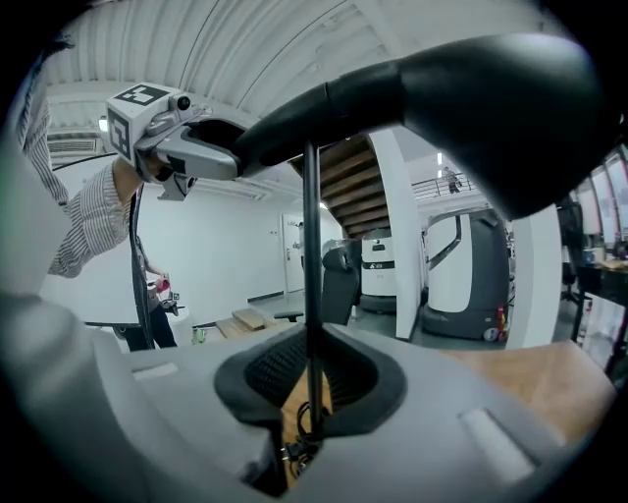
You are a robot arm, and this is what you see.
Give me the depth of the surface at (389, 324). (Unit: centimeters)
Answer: 141.0 cm
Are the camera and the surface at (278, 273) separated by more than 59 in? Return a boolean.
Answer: true
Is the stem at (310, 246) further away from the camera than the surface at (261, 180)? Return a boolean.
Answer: false
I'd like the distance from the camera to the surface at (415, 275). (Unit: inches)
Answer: 53.2 in
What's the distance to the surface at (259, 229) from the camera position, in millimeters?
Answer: 3283 mm
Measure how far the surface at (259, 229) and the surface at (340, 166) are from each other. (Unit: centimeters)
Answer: 220.6 cm
